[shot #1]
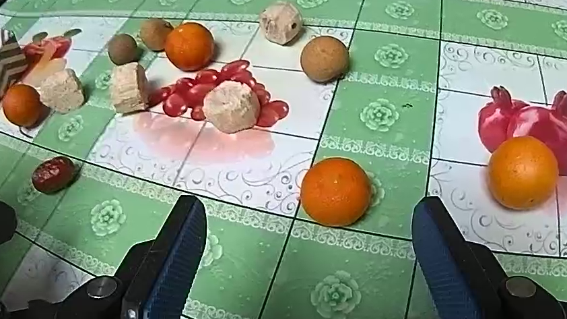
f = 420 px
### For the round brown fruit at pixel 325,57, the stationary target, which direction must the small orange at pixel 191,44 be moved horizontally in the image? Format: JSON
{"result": "right"}

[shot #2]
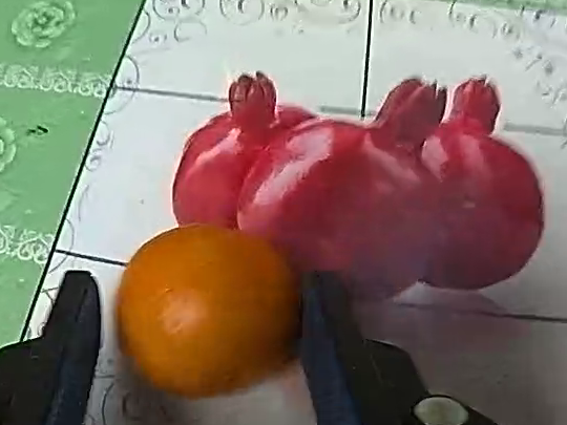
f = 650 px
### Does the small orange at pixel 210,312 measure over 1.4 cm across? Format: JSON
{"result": true}

